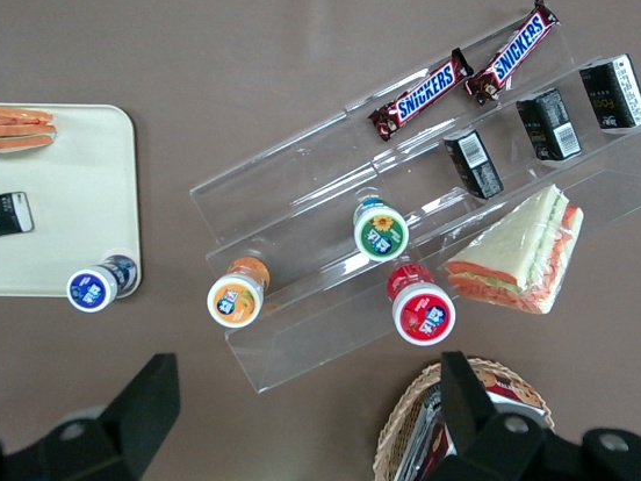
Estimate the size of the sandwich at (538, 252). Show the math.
Physical size ≈ 13.4 cm
Edges: (481, 300), (582, 217)
Size in the image = √((582 − 481)² + (300 − 217)²) = 131 px
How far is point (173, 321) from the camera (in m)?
0.640
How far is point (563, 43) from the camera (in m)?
0.581
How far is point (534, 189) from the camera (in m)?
0.475
